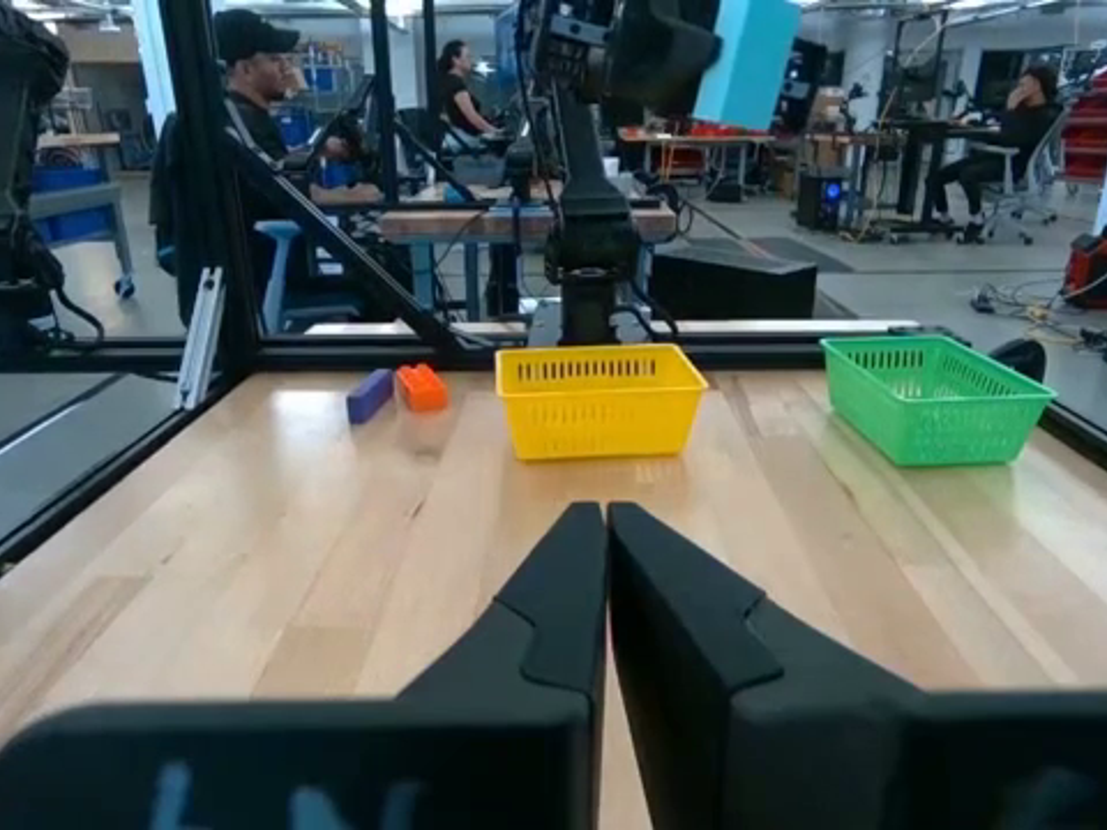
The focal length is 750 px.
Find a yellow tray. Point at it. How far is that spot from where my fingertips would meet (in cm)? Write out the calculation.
Where the fingertips would meet: pixel (614, 537), depth ~ 10.9 cm
Yellow tray: pixel (603, 400), depth ~ 53.3 cm
Forward = object depth - fingertip depth = 53.3 - 10.9 = 42.4 cm
Right of the fingertips ~ 3.3 cm
Down from the fingertips ~ -2.6 cm
Total distance = sqrt(forward**2 + right**2 + down**2) = sqrt(42.4**2 + 3.3**2 + (-2.6)**2) = 42.6 cm
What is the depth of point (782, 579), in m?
0.412
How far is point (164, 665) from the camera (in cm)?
35.0
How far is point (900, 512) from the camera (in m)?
0.478
